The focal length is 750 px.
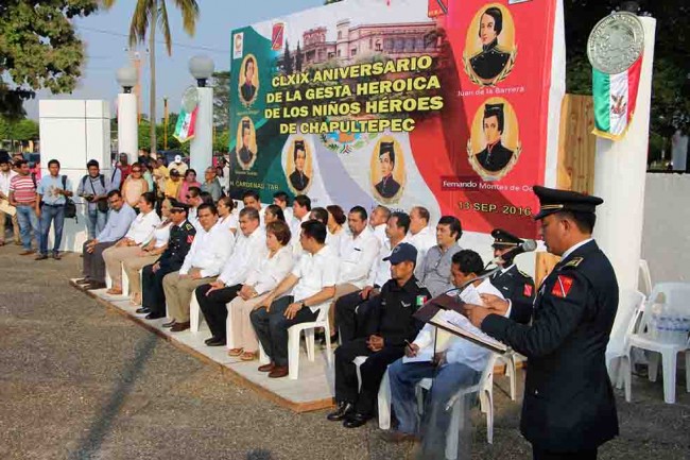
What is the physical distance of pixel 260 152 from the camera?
10789 mm

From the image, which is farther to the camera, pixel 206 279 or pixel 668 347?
pixel 206 279

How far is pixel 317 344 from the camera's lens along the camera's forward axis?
23.0ft

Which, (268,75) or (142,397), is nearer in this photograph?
(142,397)

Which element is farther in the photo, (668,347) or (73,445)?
(668,347)

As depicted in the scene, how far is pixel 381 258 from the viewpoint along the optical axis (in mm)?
7105

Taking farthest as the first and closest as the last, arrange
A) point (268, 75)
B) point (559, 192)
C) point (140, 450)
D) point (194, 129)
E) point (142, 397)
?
point (194, 129) > point (268, 75) > point (142, 397) > point (140, 450) > point (559, 192)

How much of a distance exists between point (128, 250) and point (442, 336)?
18.5 ft

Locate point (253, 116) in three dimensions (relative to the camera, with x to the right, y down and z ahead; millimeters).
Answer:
(-1339, -1656, 10938)

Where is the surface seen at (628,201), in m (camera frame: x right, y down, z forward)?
(2.30, -0.23, 6.07)

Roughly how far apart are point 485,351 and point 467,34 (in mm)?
3860

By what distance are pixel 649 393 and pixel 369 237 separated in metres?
2.78

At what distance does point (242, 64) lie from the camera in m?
11.2

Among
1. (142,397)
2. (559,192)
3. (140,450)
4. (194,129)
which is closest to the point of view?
(559,192)

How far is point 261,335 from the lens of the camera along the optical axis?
623cm

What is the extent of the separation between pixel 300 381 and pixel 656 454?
8.50ft

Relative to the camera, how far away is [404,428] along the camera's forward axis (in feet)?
15.4

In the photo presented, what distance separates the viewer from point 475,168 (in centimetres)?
736

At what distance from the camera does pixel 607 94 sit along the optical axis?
597cm

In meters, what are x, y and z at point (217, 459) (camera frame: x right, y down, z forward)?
(-0.76, 1.36, 4.46)

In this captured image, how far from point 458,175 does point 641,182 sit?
1.95 m

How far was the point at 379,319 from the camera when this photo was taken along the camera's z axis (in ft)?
16.9

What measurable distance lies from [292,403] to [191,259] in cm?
284
